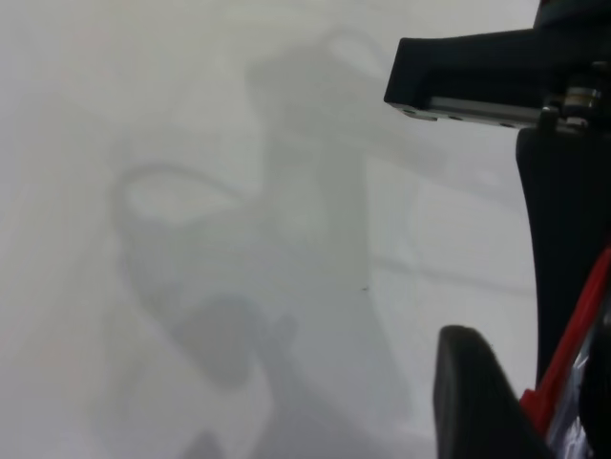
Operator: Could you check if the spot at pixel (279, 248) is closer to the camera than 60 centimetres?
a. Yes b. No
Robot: a.
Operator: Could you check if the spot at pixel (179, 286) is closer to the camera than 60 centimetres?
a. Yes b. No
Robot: a.
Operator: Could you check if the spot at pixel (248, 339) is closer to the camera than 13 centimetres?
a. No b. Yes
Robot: a.
